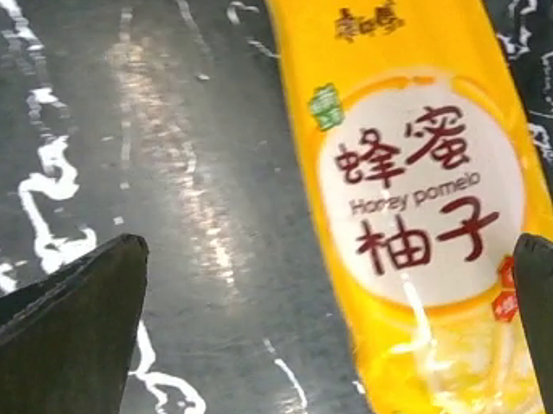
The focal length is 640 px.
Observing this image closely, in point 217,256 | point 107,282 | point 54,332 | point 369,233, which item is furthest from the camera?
point 217,256

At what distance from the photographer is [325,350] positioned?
0.798 feet

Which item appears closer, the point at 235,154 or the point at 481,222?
the point at 481,222

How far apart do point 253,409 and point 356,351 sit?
101mm

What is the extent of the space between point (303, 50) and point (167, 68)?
0.229 feet

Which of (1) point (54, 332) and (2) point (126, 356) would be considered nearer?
(1) point (54, 332)

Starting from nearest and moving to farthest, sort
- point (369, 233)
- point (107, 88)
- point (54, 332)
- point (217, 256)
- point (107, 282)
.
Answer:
point (54, 332) → point (107, 282) → point (369, 233) → point (107, 88) → point (217, 256)

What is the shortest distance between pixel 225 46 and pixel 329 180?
69 mm

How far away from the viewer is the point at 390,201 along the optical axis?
14.8 centimetres

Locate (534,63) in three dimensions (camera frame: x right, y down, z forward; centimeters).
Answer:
(7.9, -4.4, 18.6)

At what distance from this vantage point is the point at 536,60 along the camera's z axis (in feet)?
0.61

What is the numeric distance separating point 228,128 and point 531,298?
0.373ft

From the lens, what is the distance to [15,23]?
20.5 cm

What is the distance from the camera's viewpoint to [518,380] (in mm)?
155

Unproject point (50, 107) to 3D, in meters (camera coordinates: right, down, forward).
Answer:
(-0.074, -0.033, 0.215)

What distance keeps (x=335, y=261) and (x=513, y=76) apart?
0.08 metres

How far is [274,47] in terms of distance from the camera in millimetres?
196

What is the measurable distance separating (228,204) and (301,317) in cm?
5.2

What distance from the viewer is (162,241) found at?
232 millimetres

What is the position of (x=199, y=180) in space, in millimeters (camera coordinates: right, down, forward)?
(-26, -9, 219)

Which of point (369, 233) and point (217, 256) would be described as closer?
point (369, 233)

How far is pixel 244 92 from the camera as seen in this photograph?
0.20 meters

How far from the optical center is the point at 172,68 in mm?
204
